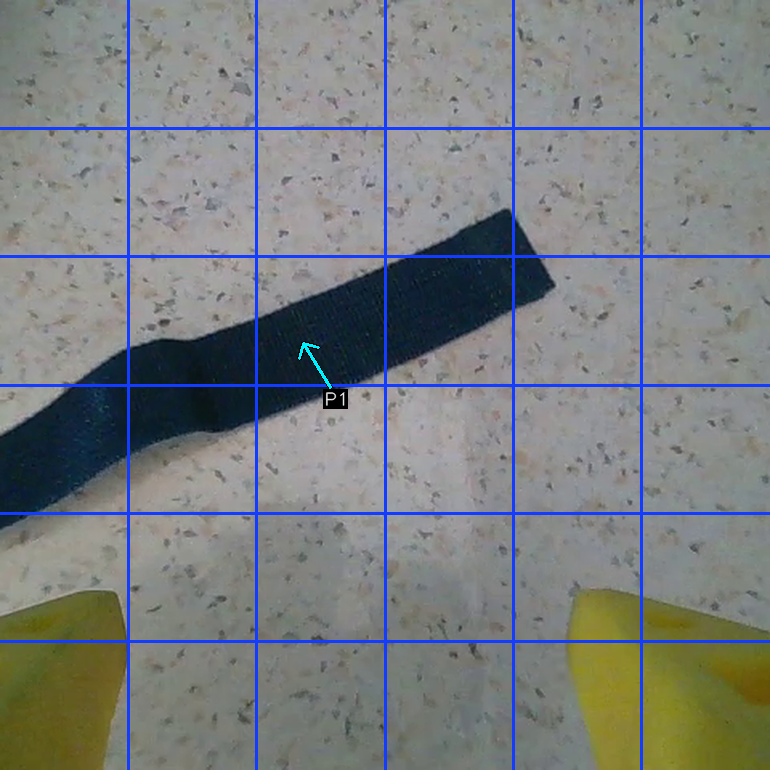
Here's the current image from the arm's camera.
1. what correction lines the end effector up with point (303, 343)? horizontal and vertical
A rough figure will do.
10 millimetres to the left, 14 millimetres up.
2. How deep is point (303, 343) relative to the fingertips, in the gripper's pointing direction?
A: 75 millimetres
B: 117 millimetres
A
